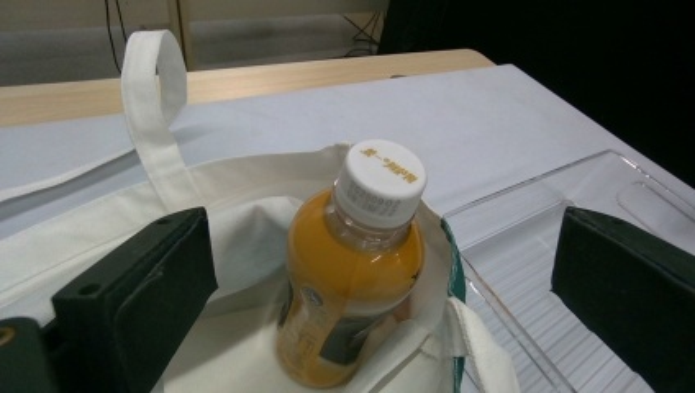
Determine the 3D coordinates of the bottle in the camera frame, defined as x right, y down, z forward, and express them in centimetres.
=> (0.4, 2.0, 13.0)
